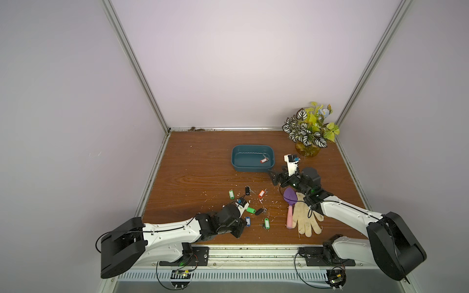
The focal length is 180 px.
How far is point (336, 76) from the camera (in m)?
0.995
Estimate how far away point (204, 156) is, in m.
1.105
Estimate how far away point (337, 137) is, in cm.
125.9
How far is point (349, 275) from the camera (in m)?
0.711
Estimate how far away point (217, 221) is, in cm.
63.6
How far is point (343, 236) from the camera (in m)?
0.656
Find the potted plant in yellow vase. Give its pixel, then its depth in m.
(308, 128), 0.906 m
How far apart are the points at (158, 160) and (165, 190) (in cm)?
26.5
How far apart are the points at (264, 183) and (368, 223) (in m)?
0.555
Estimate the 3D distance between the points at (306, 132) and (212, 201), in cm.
59.0
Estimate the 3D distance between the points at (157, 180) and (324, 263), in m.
0.918
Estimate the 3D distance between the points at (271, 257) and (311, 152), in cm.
60.4
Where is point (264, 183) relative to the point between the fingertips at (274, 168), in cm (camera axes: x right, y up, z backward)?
-3.2, -10.4, -12.6
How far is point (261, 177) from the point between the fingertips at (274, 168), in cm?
17.3
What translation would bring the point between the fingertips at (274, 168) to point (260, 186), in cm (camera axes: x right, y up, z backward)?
-5.6, -11.6, -11.6
